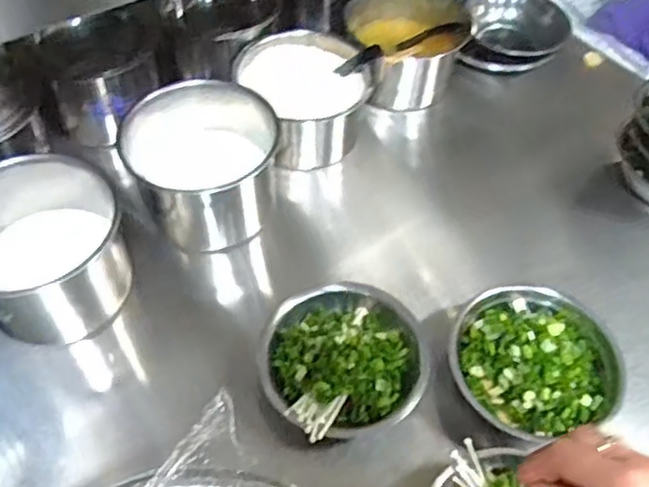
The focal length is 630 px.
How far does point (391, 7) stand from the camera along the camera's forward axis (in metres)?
0.80

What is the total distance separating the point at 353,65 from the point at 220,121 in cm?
17.0

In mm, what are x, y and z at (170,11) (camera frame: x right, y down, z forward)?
(-179, -270, 737)

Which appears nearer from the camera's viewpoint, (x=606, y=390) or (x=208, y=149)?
(x=606, y=390)

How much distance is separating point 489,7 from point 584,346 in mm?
500

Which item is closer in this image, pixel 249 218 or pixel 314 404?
pixel 314 404

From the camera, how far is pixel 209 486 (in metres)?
0.42

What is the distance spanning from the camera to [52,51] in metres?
0.69

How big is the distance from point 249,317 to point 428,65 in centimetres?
37.6

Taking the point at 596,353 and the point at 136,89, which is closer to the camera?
the point at 596,353

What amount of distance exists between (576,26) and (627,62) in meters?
0.09

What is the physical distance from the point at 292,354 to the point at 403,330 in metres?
0.11

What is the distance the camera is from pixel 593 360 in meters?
0.56

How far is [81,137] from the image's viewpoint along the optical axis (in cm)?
73.8

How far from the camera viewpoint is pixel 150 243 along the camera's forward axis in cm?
69.2

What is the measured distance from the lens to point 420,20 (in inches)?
31.06

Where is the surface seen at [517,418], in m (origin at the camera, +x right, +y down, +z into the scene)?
(0.162, 0.147, 0.534)

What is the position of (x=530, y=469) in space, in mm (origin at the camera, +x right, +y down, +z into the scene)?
(125, 138, 385)

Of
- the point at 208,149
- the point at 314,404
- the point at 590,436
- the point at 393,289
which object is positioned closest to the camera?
the point at 590,436

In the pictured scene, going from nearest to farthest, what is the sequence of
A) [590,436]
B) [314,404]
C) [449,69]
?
[590,436] < [314,404] < [449,69]

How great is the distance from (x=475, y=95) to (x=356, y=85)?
0.774 ft

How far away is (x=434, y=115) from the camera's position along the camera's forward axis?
0.85 meters

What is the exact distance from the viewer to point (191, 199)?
0.62 metres
